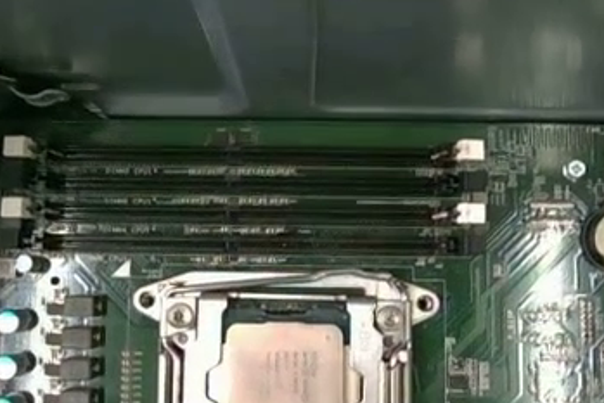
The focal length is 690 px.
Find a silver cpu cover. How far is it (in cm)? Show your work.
Location: (284, 365)
Edge pixels: (160, 387), (411, 387)
Size in the image = 411 - 160 = 251 px
Real size ≈ 8.2 cm
Distance = focal length * real size / size in the image = 690 * 8.2 / 251 = 22.5 cm
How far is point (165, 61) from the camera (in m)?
0.19
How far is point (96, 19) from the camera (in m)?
0.16
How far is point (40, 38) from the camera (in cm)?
17.3
